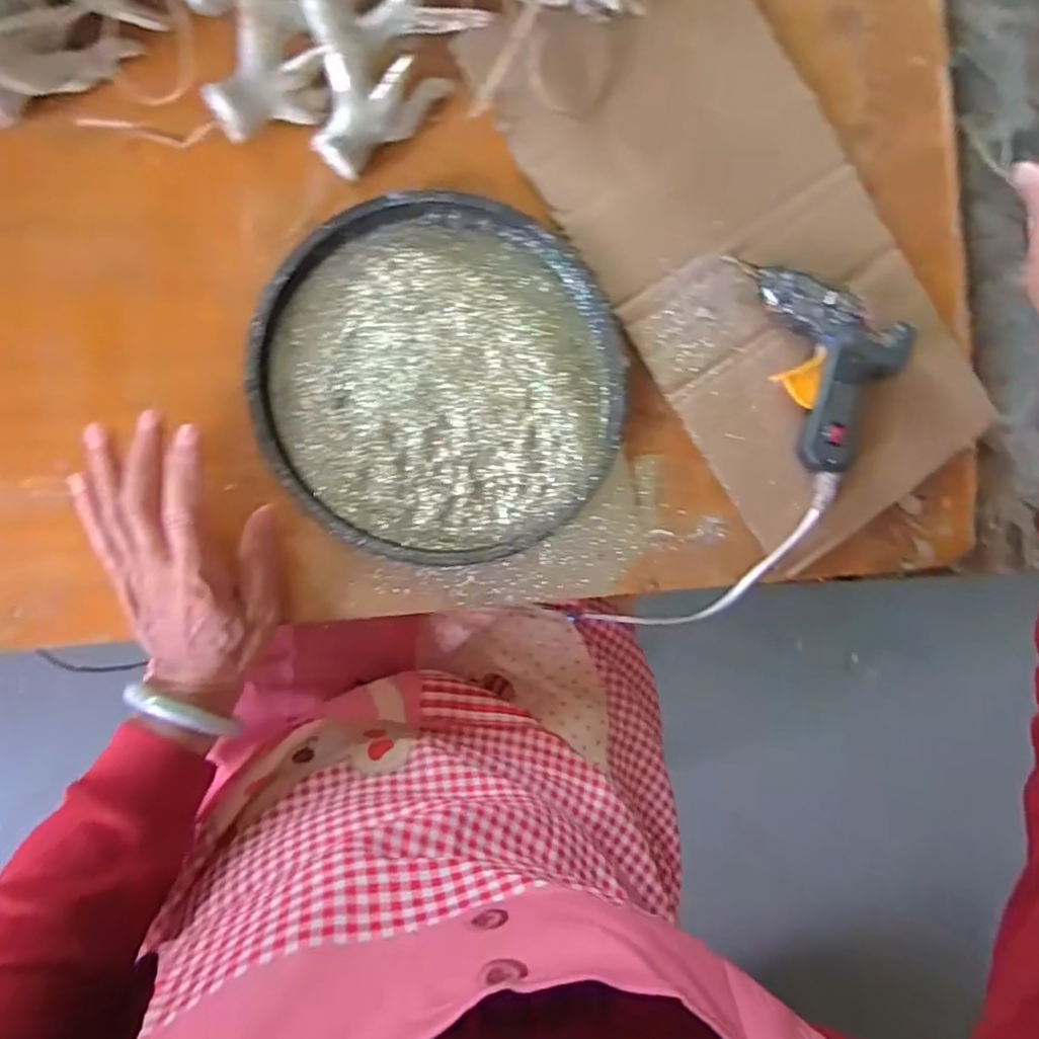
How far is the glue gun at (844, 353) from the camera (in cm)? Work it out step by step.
Edges: (772, 265), (843, 473)
Actual size ≈ 14.8 cm
Apparent size = √((843 − 772)² + (473 − 265)²) = 220 px
Focal length ≈ 670 px
Distance = focal length × actual size ÷ apparent size = 670 × 14.8 ÷ 220 = 45.1 cm
